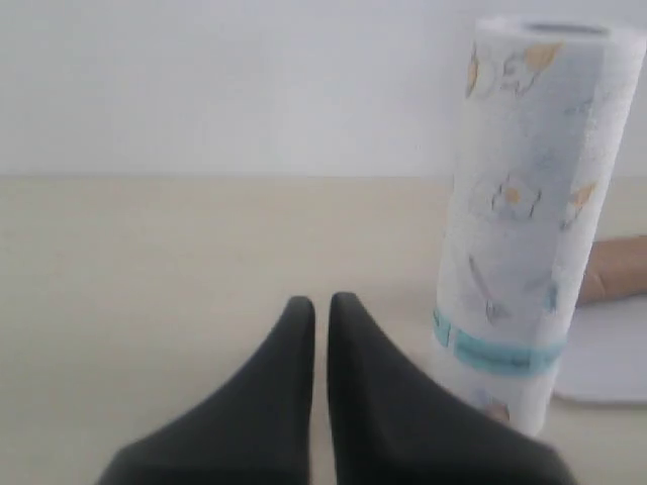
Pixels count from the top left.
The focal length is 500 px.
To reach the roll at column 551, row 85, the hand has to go right.
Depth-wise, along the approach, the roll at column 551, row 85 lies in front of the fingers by 13 centimetres.
